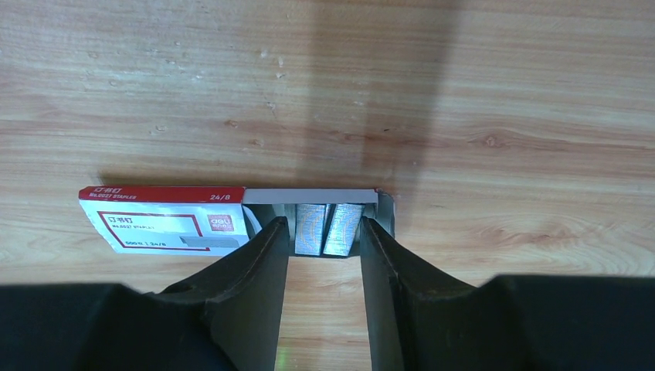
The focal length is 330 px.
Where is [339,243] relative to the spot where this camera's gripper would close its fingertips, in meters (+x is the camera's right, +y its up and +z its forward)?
(0.013, -0.010, 0.005)

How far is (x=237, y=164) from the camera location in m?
0.136

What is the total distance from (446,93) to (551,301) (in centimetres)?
9.3

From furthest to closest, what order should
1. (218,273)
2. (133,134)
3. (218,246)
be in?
(218,246) → (133,134) → (218,273)

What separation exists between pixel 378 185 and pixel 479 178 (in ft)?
0.138

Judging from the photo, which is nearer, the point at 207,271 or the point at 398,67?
the point at 207,271

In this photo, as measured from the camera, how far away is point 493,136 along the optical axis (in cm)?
12.4

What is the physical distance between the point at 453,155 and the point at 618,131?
0.059 meters

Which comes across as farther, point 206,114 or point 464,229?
point 464,229

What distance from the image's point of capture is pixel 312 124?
12.3cm

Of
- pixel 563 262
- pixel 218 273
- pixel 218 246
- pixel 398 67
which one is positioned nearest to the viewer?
pixel 218 273

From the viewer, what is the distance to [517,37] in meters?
0.100

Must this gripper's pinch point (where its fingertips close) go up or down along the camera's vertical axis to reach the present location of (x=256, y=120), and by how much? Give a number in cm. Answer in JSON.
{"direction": "up", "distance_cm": 4.1}

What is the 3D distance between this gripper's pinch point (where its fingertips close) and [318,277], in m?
0.055

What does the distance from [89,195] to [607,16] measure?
0.191m

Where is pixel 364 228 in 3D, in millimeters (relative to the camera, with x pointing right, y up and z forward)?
(15, -17, 123)

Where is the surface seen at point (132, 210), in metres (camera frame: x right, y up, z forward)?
(-0.080, -0.011, 0.137)

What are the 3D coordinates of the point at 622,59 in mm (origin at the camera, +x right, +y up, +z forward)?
(94, 39, 104)

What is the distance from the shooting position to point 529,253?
0.170m

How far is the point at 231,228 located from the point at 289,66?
7.3 centimetres

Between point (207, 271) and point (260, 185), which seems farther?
point (260, 185)

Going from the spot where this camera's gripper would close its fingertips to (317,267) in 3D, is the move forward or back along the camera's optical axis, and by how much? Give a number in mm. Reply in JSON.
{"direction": "forward", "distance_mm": 35}

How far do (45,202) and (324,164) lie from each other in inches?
5.32

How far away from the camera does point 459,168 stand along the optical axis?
0.135 meters

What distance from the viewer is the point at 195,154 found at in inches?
5.27

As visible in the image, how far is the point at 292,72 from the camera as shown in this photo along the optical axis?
11.0 cm

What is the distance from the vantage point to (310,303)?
8.31 inches
